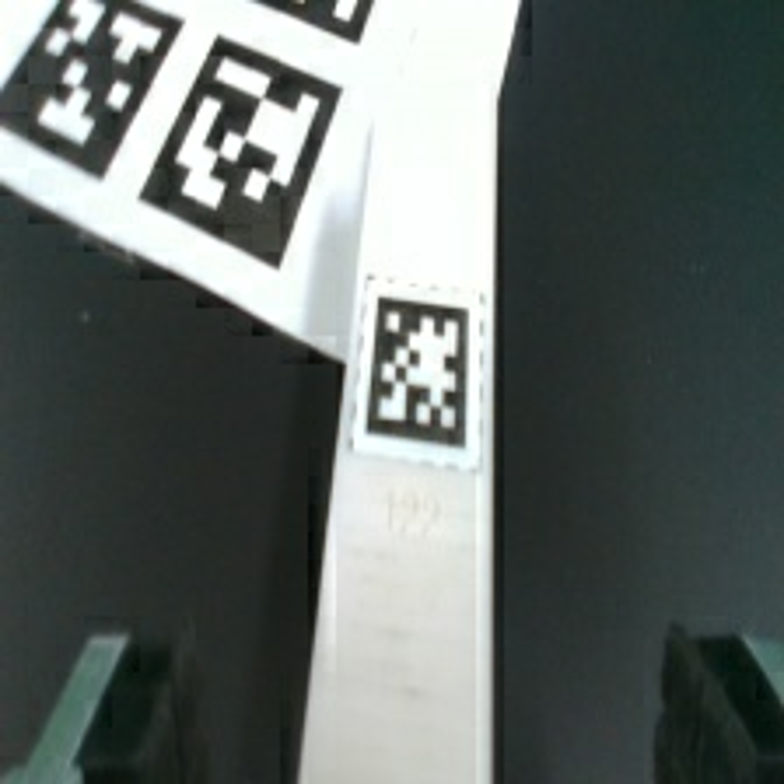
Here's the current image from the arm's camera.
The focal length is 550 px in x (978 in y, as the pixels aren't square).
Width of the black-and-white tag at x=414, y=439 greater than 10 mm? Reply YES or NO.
YES

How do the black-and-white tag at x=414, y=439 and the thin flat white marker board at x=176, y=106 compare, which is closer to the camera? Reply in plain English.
Comparing the black-and-white tag at x=414, y=439 with the thin flat white marker board at x=176, y=106, the nearer to the camera is the black-and-white tag.

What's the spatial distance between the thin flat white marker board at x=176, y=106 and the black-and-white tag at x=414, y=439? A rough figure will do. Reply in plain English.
A string stretched from the thin flat white marker board at x=176, y=106 to the black-and-white tag at x=414, y=439 would measure 5 in.

